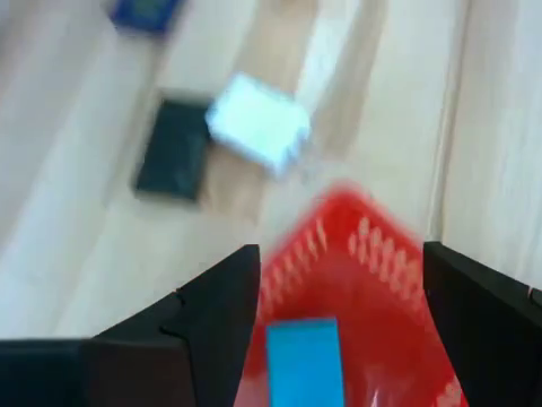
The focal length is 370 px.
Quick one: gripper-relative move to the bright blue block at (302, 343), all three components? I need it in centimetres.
1.7 to the left, 7.1 down, 4.6 forward
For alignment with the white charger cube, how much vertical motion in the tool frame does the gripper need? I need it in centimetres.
2.5 up
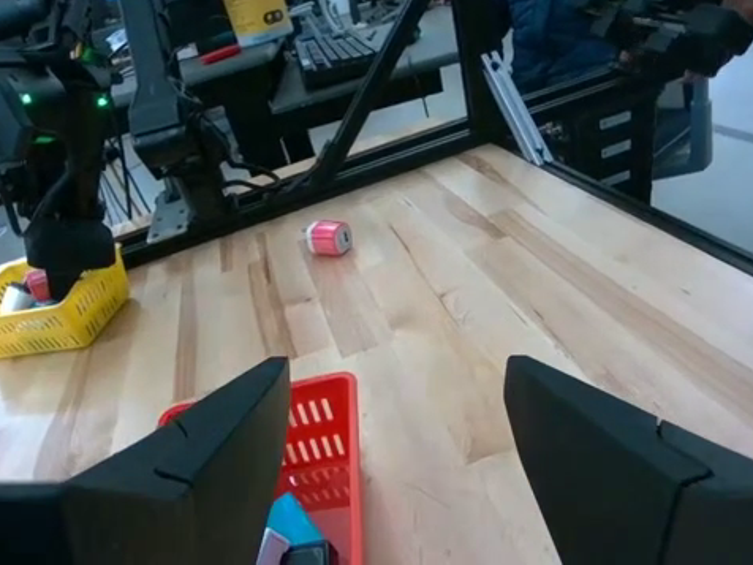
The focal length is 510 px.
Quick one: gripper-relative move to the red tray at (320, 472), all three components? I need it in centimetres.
3.0 to the left, 14.5 down, 14.1 forward
